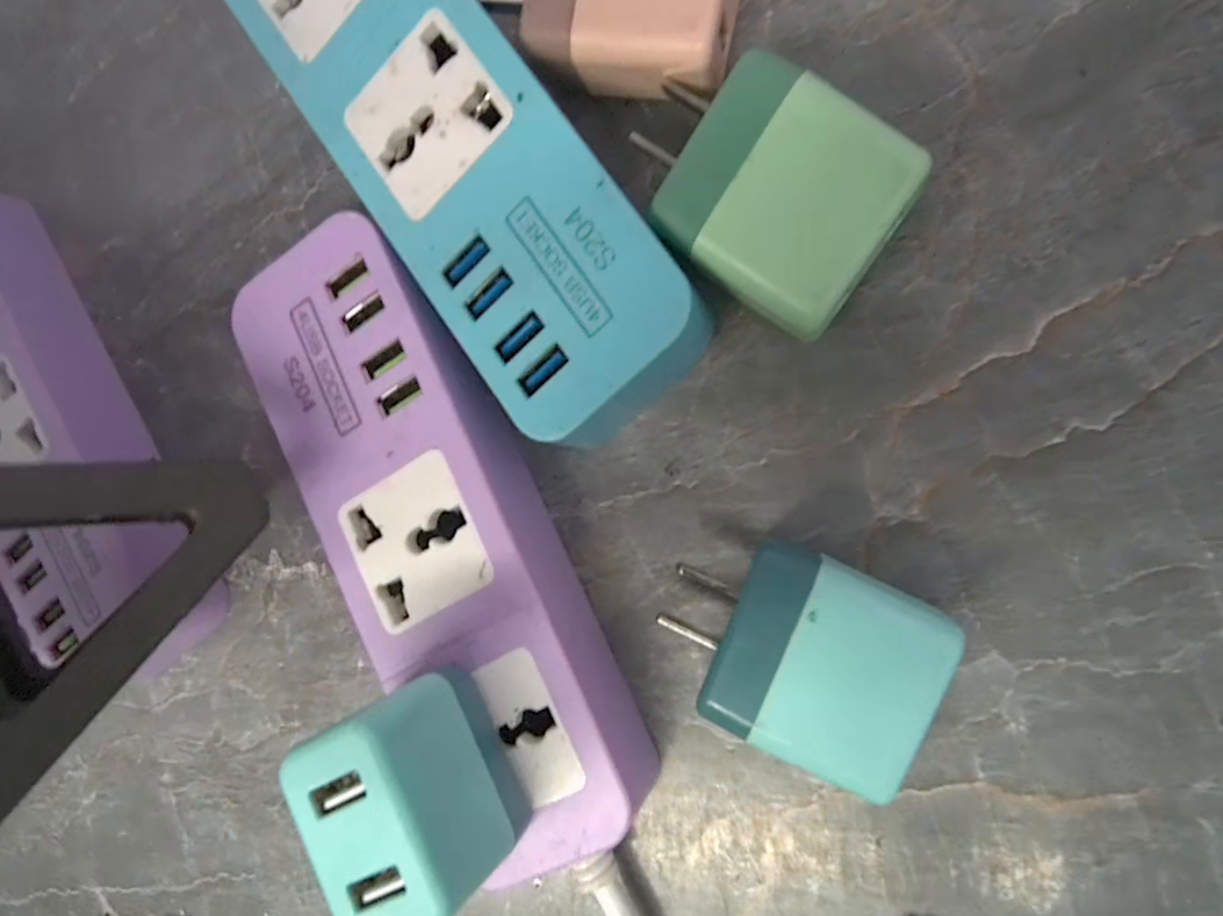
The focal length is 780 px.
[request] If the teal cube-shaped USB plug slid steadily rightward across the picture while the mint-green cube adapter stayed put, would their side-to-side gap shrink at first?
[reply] yes
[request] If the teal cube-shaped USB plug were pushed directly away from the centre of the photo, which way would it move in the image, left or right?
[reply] left
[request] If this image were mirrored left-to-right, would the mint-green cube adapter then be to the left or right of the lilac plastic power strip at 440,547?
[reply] left
